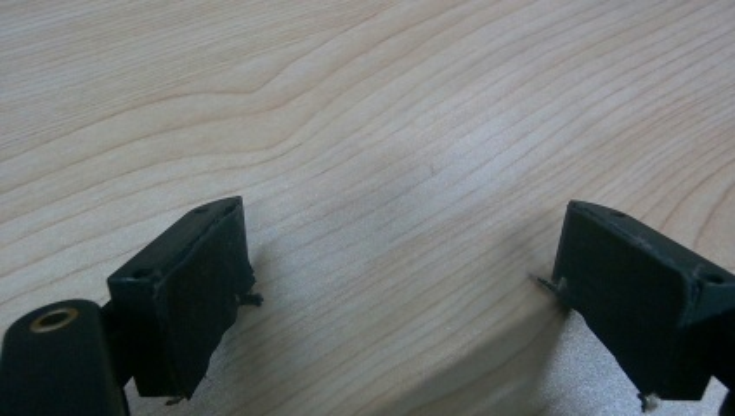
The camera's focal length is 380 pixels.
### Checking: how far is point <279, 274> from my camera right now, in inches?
4 in

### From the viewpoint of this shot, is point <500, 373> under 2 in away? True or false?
false

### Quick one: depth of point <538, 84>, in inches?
5 in

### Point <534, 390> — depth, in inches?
3 in

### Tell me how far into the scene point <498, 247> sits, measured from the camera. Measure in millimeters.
104 mm

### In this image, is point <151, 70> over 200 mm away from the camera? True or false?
false

